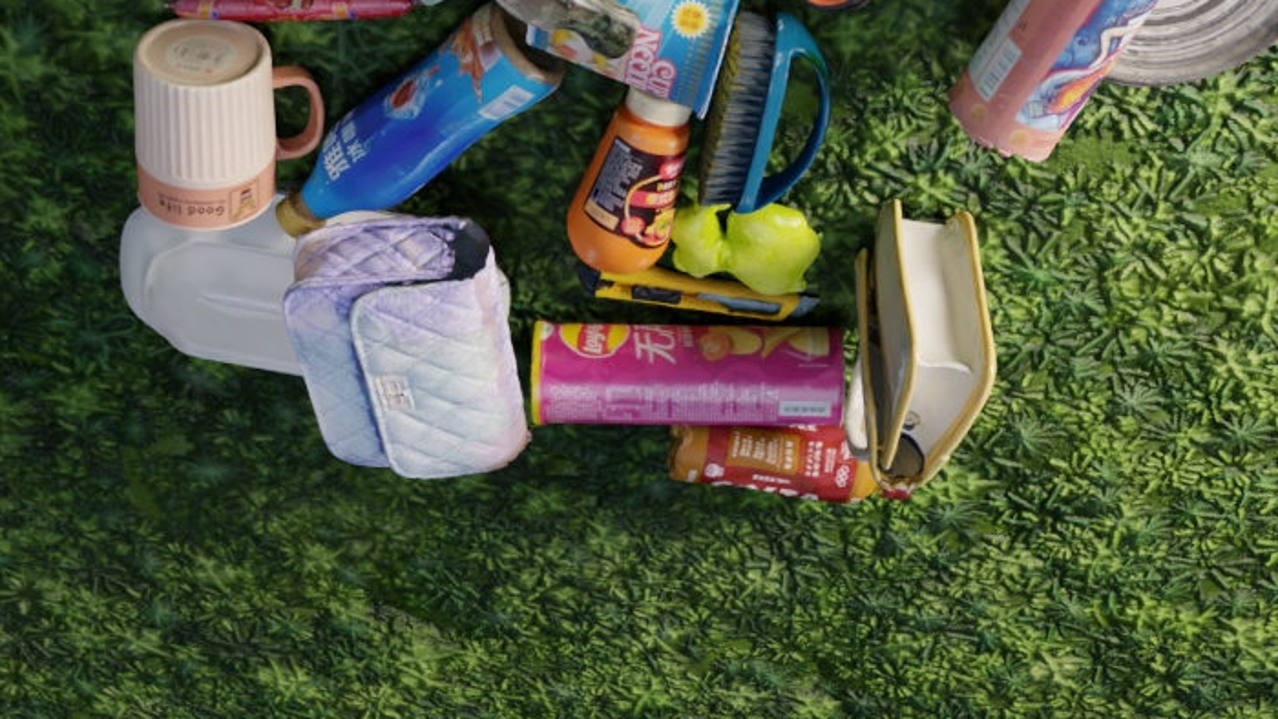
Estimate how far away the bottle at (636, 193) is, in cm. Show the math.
Edges: (660, 97), (600, 273)
Actual size ≈ 11.5 cm
Size in the image = √((660 - 600)² + (273 - 97)²) = 186 px
Focal length ≈ 1680 px
Depth = focal length · actual size / size in the image = 1680 · 11.5 / 186 = 103.9 cm
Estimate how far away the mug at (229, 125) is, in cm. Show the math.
Edges: (229, 21), (229, 228)
Actual size ≈ 12.6 cm
Size in the image = 228 - 21 = 207 px
Depth = focal length · actual size / size in the image = 1680 · 12.6 / 207 = 102.3 cm
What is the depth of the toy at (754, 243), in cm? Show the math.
Edges: (673, 222), (815, 259)
Actual size ≈ 9.5 cm
Size in the image = √((815 - 673)² + (259 - 222)²) = 147 px
Depth = focal length · actual size / size in the image = 1680 · 9.5 / 147 = 108.6 cm
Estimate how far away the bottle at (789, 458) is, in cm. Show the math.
Edges: (672, 428), (909, 495)
Actual size ≈ 17.7 cm
Size in the image = √((909 - 672)² + (495 - 428)²) = 246 px
Depth = focal length · actual size / size in the image = 1680 · 17.7 / 246 = 120.9 cm
